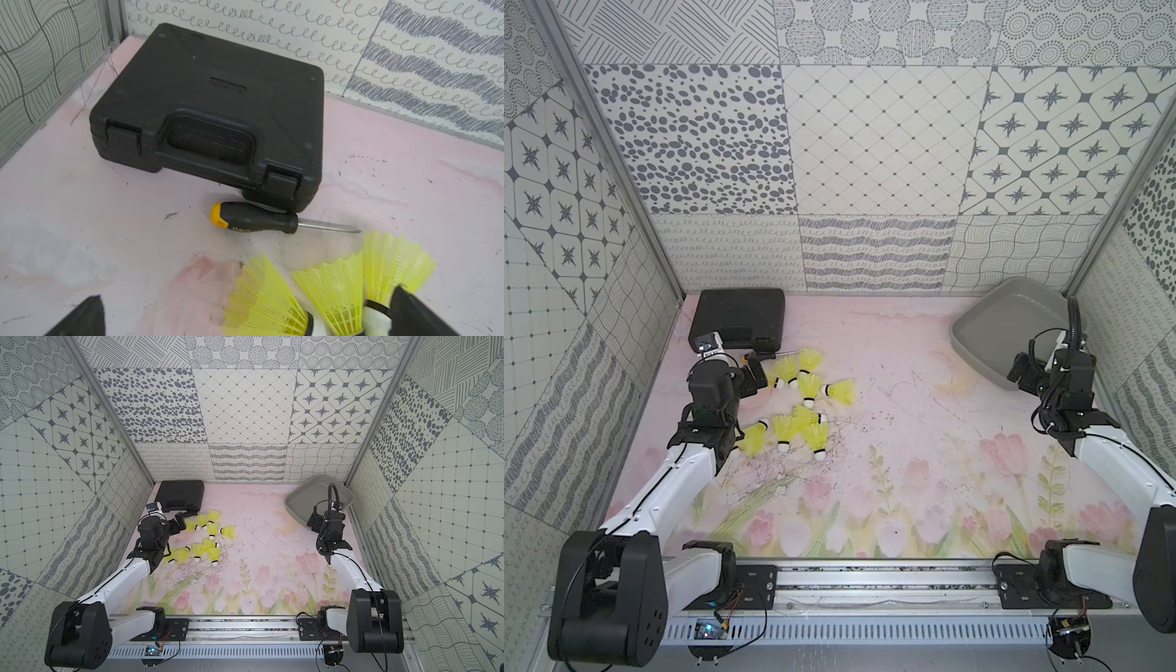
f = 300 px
Input: fingertips to the black case at 227,85, forward component along the approach axis only? Use millimetres.
Output: 263 millimeters
Input: What left-right shift would put the TCP in line with the black case at 227,85? Use millimetres.
Output: 24 millimeters to the left
